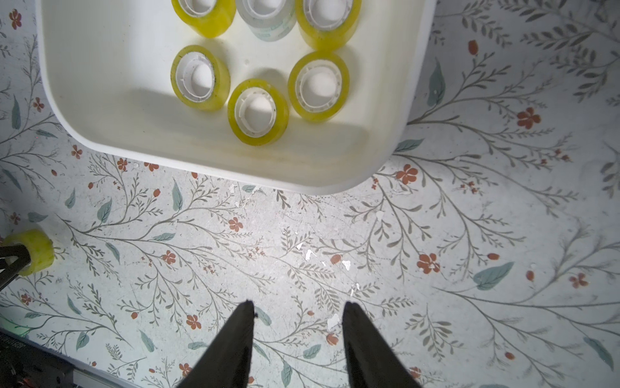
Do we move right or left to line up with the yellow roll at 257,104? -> Left, that's it.
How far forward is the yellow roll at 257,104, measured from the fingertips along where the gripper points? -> 0.141 m more.
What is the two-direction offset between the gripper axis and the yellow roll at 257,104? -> Move 0.041 m left and 0.065 m up.
